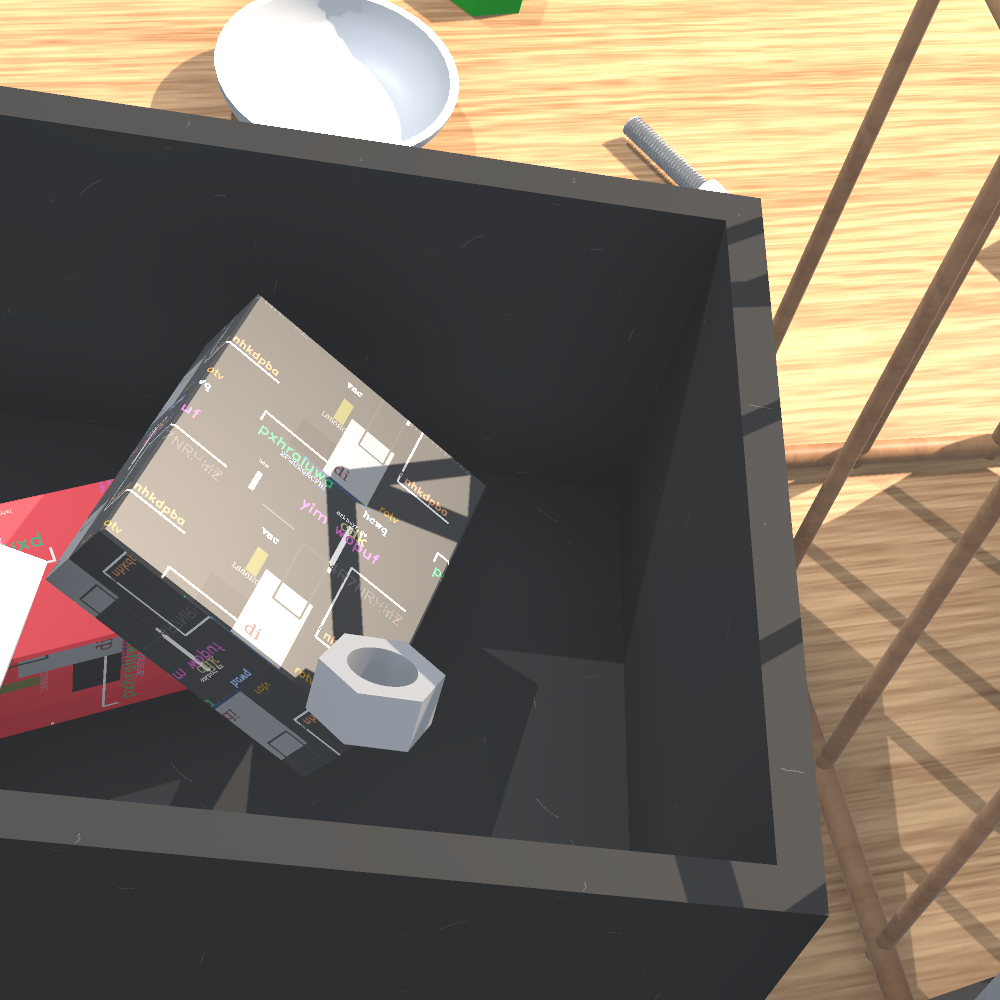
**Question:** distance camera the nut at pixel (375, 692)
No need to be exact.
**Answer:** 431 millimetres

**Question:** distance camera the box at pixel (269, 530)
No need to be exact.
**Answer:** 465 millimetres

**Question:** distance camera the bolt at pixel (667, 157)
No need to be exact.
**Answer:** 676 millimetres

**Question:** distance camera the bowl at pixel (337, 70)
No need to be exact.
**Answer:** 678 millimetres

**Question:** distance camera the spot at (162, 169)
No need to be exact.
**Answer:** 489 millimetres

**Question:** distance camera the spot at (161, 526)
No need to be exact.
**Answer:** 446 millimetres

**Question:** Taking depth into account, what's the distance between the box at pixel (269, 530) and the spot at (162, 169)? No need to be exact.
**Answer:** 97 millimetres

**Question:** So which is further, the spot at (472, 79) or the spot at (606, 982)?
**Answer:** the spot at (472, 79)

